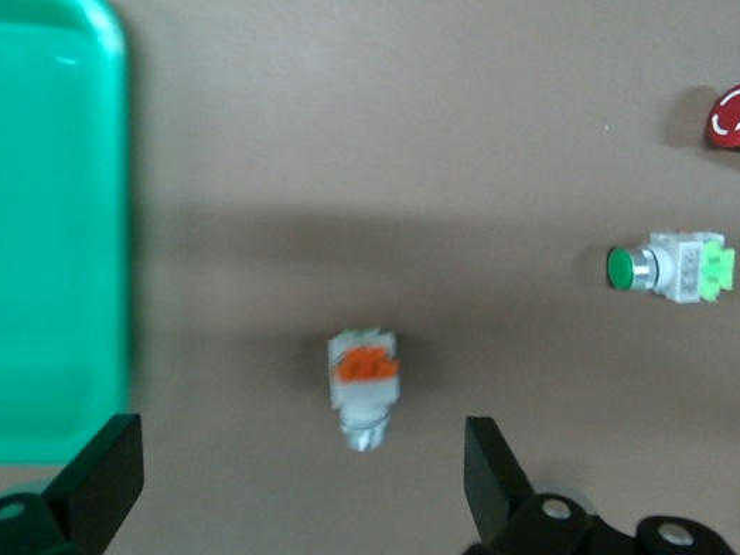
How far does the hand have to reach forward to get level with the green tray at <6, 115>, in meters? about 0.145m
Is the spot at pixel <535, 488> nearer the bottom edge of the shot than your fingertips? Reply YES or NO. YES
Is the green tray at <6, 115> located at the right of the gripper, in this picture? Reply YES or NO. NO
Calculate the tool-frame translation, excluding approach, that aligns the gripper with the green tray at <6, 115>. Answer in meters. left 0.174m, up 0.108m
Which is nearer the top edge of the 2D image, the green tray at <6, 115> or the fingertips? the green tray at <6, 115>
